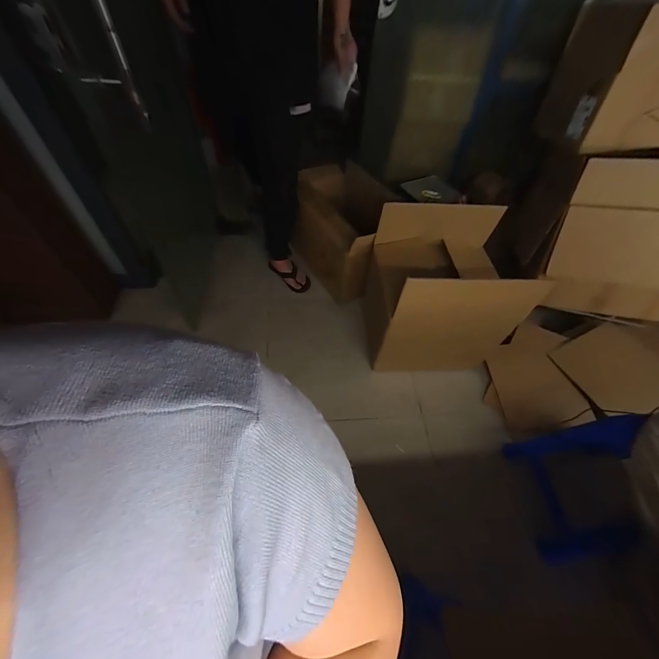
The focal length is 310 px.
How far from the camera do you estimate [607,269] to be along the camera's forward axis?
114.6 cm

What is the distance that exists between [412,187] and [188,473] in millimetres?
1726

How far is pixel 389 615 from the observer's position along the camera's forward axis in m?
0.229

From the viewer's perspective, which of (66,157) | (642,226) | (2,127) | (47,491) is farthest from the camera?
(642,226)

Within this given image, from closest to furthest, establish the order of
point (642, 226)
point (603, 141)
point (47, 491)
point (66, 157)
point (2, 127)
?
point (47, 491)
point (2, 127)
point (66, 157)
point (642, 226)
point (603, 141)

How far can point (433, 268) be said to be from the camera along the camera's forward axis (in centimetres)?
113.4

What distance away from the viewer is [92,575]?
119mm

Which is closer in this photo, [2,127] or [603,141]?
[2,127]

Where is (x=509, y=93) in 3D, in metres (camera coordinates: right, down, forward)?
(0.763, -1.004, 1.298)

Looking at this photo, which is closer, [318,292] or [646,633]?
[646,633]

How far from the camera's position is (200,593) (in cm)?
12.5

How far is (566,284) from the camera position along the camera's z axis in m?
1.227

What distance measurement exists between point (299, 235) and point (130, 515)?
1.370 metres

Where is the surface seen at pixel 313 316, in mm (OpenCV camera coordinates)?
(-77, -63, 1442)

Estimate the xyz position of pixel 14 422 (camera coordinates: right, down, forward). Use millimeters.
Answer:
(-116, 34, 113)

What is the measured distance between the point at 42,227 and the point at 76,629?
111.4 centimetres

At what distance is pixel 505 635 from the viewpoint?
620 millimetres

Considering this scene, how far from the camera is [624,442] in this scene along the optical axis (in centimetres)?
73.3

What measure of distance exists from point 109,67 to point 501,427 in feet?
5.090

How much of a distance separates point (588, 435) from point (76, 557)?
1.059 meters

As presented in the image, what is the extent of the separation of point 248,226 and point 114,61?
103.7 centimetres

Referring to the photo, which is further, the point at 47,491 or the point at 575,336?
the point at 575,336

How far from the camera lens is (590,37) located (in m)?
1.137
